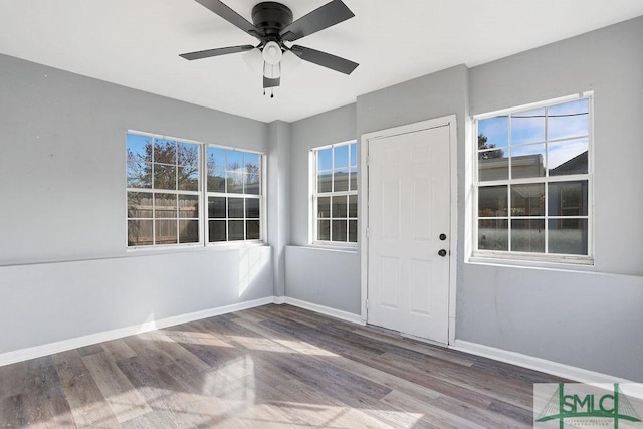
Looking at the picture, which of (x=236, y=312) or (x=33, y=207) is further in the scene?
(x=236, y=312)

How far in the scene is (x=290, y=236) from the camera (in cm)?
524

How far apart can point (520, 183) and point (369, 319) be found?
223 cm

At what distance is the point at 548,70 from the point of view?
2898 mm

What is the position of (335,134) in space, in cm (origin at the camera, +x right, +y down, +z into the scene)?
(19, -113, 467)

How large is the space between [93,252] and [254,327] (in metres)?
1.93

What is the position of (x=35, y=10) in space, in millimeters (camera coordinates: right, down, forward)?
(-2070, -1477, 2396)

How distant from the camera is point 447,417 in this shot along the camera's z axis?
7.18 feet

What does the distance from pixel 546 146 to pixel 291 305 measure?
3.74 metres

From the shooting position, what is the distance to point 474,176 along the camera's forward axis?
133 inches

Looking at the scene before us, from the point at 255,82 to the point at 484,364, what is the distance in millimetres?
3638

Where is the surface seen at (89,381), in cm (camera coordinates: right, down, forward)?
(-187, 135, 268)

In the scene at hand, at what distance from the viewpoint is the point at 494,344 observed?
306 centimetres

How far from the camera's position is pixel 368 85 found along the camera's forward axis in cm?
381

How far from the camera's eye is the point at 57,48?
293 centimetres

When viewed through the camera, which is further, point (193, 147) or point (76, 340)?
point (193, 147)

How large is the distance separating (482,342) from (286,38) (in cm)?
313

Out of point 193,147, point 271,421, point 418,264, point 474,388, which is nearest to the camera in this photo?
point 271,421

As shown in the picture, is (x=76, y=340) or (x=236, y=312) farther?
(x=236, y=312)

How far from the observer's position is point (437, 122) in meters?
3.42

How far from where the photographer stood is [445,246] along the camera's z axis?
11.1ft

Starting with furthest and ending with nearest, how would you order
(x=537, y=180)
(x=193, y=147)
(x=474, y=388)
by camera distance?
(x=193, y=147)
(x=537, y=180)
(x=474, y=388)

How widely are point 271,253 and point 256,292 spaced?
2.05ft
